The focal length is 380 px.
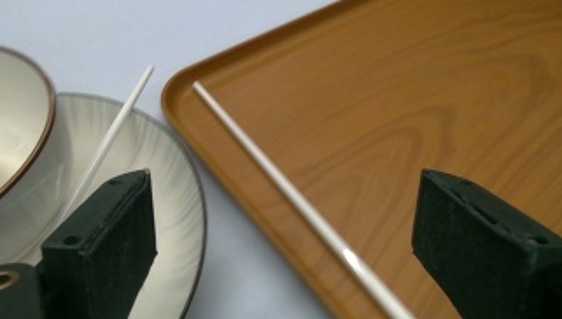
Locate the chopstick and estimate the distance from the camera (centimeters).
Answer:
(295, 198), 20.0 centimeters

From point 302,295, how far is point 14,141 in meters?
0.16

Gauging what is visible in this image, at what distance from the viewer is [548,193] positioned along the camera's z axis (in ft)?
0.72

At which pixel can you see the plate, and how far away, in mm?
[163,179], 190 mm

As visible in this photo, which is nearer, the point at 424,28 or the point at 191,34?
the point at 191,34

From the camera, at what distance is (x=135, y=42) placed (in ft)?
0.92

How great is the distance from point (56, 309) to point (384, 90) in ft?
0.78

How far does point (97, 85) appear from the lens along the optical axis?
0.25 m

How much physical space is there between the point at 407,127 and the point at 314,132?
0.06 meters

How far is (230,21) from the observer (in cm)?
30.5

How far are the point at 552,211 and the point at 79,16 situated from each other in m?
0.35

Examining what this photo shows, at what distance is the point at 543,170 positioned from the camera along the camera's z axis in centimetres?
23.0

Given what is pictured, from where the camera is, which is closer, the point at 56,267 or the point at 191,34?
the point at 56,267

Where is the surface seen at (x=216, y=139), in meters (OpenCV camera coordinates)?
(-0.039, -0.012, 0.223)

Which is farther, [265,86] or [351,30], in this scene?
[351,30]

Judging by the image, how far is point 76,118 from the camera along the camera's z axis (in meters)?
0.20

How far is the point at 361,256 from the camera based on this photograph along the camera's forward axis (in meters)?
0.18

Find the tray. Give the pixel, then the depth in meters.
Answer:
(435, 93), 0.265 meters

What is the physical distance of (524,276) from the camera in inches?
2.77

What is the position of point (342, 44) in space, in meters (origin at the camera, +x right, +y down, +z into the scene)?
(0.045, -0.086, 0.292)
